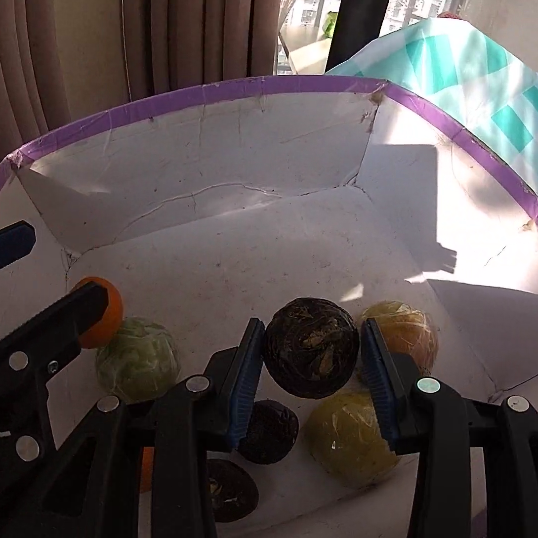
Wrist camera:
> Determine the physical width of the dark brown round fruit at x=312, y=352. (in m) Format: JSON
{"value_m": 0.035}
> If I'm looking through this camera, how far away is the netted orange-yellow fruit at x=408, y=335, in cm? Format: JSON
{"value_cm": 17.7}
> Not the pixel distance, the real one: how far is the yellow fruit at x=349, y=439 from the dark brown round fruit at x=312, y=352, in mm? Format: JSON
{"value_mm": 78}
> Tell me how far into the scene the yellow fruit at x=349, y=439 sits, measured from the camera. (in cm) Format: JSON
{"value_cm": 14.0}
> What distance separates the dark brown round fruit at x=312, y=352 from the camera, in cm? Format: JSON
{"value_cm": 10.2}
